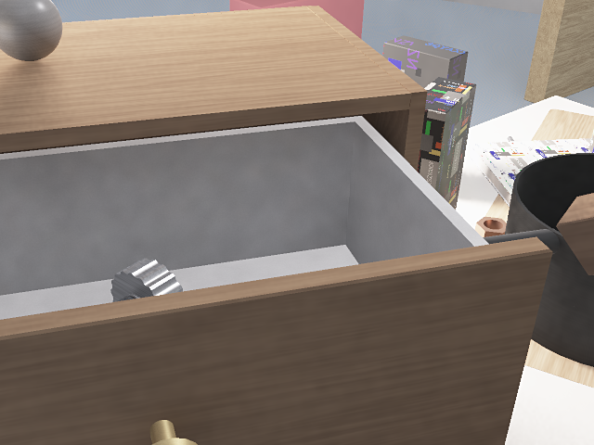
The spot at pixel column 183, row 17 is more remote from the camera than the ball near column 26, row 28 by 0.122 metres.
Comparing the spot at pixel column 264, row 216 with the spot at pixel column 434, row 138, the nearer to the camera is the spot at pixel column 264, row 216.
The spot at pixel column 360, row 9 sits 2.104 metres from the camera.
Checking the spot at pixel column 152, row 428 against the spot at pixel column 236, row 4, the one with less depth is the spot at pixel column 152, row 428.
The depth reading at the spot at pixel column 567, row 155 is 0.759 metres.
